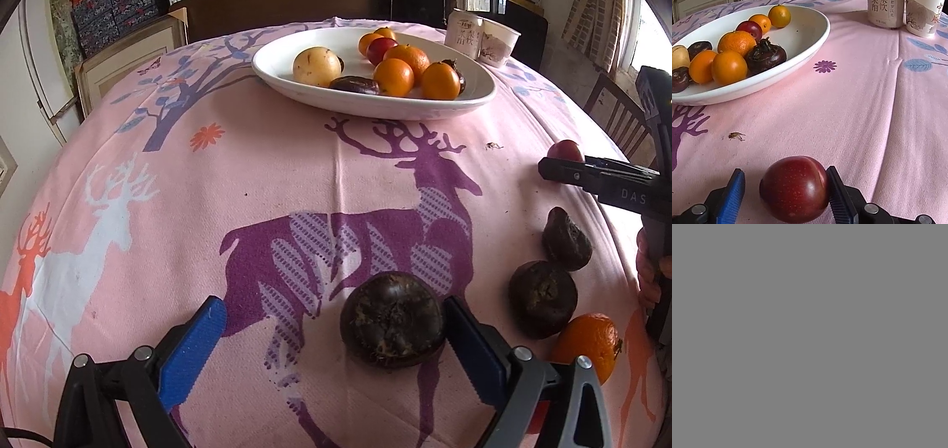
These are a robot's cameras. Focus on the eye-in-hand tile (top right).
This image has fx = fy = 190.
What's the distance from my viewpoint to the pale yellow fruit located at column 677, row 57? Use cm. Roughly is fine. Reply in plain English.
The pale yellow fruit located at column 677, row 57 sits 20 centimetres from the camera.
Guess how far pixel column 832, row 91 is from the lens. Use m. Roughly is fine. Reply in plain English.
Pixel column 832, row 91 has a depth from the camera of 0.18 metres.
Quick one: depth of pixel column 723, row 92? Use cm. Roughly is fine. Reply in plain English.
The distance from the camera to pixel column 723, row 92 is 14 centimetres.
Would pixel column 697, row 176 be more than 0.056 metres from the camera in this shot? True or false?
true
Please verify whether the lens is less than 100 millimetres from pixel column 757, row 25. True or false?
false
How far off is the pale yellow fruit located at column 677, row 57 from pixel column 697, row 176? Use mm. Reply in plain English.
Measured point to point, pixel column 697, row 176 and the pale yellow fruit located at column 677, row 57 are 169 millimetres apart.
